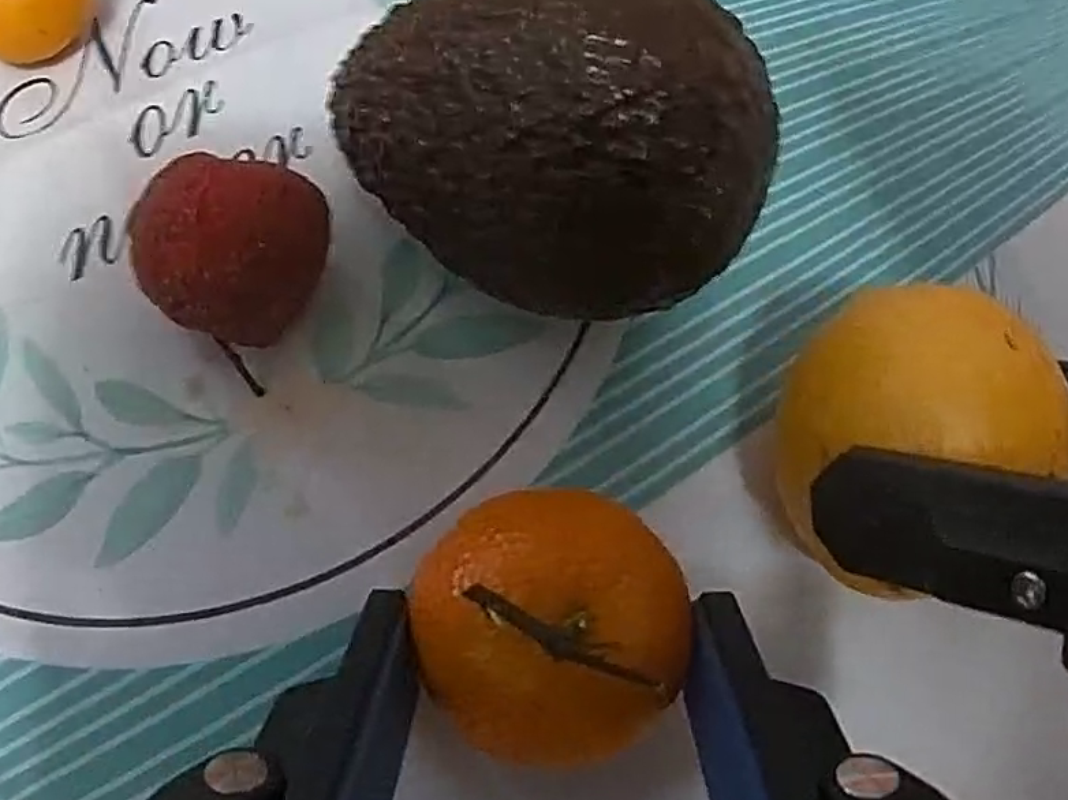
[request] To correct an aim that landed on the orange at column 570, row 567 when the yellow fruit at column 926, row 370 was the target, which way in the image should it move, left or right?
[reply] right
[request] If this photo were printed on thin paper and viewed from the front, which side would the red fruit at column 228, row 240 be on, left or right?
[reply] left
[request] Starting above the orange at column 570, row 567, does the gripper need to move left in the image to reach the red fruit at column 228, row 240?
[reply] yes
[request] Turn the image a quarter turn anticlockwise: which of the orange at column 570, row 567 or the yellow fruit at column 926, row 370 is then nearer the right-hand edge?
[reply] the orange
